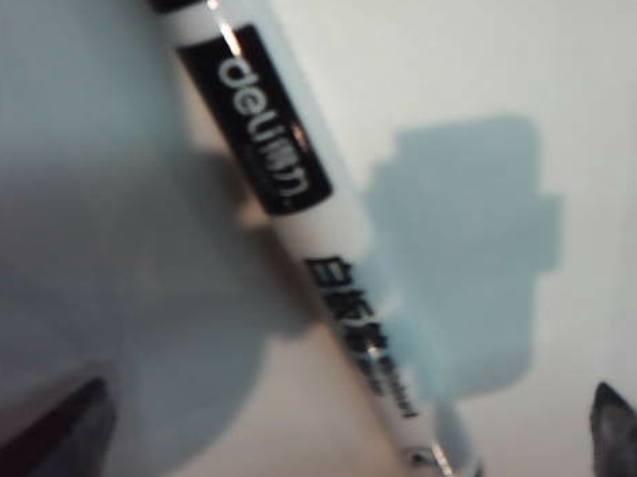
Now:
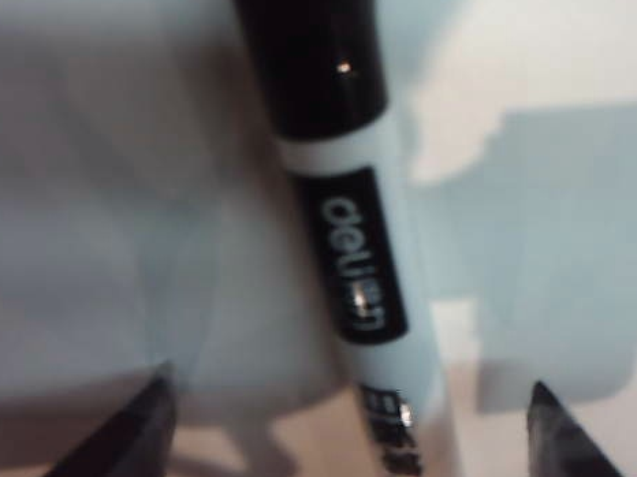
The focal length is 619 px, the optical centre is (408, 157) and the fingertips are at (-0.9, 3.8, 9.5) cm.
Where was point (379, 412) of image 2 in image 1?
[329, 284]
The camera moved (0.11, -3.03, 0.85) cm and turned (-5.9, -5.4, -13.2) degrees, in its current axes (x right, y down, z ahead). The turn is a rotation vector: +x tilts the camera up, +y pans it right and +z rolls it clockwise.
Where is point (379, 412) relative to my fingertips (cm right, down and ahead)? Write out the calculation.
In image 1: (329, 284)
Lens distortion: small
Without the rotation = (329, 284) rotated by (5.9, 5.4, 13.2) degrees = (369, 204)
Disparity in y = 204 − 412 = -208 px
Pixels from centre = 204 − 157 = 47 px
Depth = (focal length × move down − pixels from centre × move ahead) / disparity = (619 × (-3.03) − 47 × 0.85) / (-208) = (-1875.57 − 39.95) / (-208) = -1915.52 / (-208) = 9.2 cm
Right of the camera = (x − centre x) × depth / focal length = (379 − 408) × 9.2 / 619 = -0.4 cm
Down from the camera = (y − centre y) × depth / focal length = (412 − 157) × 9.2 / 619 = 3.8 cm
Offset = (right, down, depth) − fingertips = (-0.4, 3.8, 9.2) − (-0.9, 3.8, 9.5) = (0.5, 0.0, -0.3) cm
Would closing now pinch that exact spot? yes
